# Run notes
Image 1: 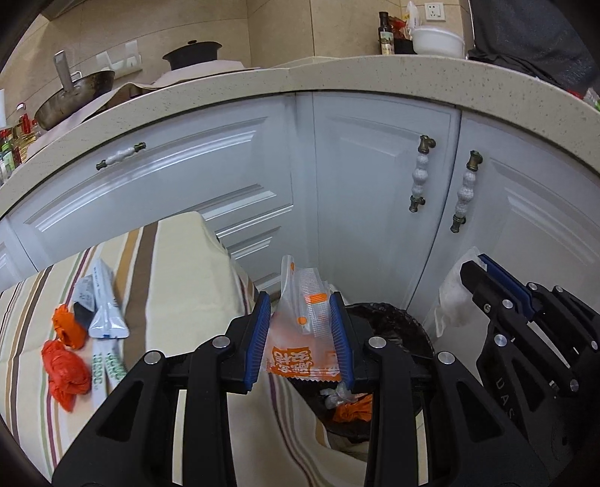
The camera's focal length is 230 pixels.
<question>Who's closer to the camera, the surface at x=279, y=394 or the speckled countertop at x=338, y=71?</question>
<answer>The surface at x=279, y=394</answer>
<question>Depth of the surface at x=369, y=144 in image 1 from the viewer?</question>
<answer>37.3cm</answer>
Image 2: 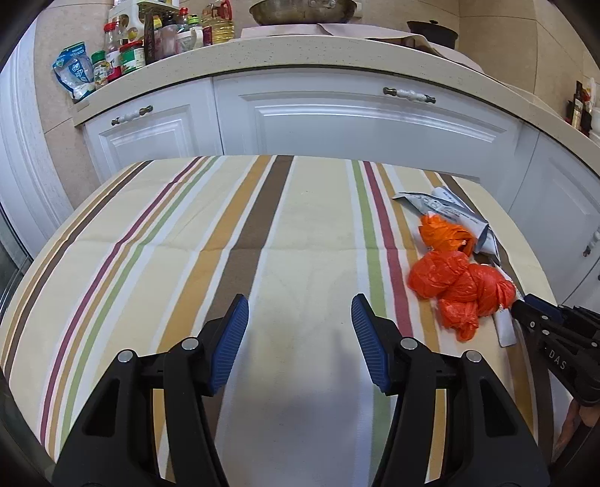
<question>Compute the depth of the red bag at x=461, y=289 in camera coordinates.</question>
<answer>14.2cm</answer>
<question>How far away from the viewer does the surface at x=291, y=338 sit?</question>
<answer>15.2cm</answer>
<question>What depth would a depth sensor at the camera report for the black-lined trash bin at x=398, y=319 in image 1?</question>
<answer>42.1cm</answer>
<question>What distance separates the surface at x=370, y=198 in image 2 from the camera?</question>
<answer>27.8cm</answer>
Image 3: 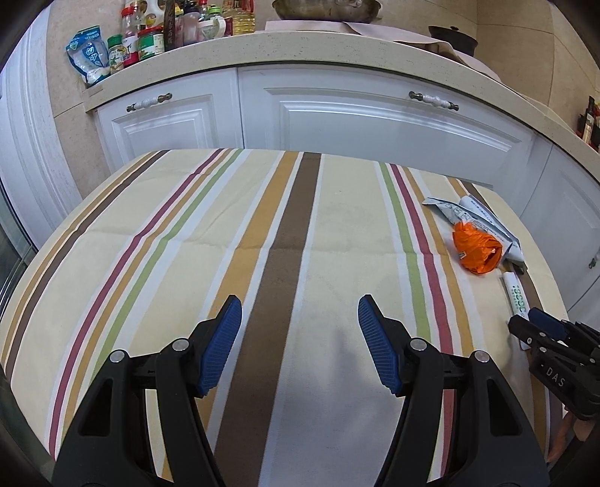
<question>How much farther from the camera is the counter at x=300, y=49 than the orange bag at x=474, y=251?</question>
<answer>12.1cm</answer>
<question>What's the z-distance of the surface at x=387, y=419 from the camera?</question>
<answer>10.6cm</answer>
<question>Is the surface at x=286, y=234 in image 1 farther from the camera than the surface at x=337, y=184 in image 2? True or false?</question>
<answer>True</answer>
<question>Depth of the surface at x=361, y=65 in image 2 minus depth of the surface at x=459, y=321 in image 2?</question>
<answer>18.4cm</answer>
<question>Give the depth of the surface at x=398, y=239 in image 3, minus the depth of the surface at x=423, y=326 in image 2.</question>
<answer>6.9cm</answer>
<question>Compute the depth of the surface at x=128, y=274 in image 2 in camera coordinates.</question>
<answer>19.0cm</answer>
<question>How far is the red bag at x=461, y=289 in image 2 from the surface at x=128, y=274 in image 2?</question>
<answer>30.3cm</answer>
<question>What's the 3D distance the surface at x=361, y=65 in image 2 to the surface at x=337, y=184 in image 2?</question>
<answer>25.3cm</answer>
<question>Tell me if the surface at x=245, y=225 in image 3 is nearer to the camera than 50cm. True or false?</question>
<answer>True</answer>
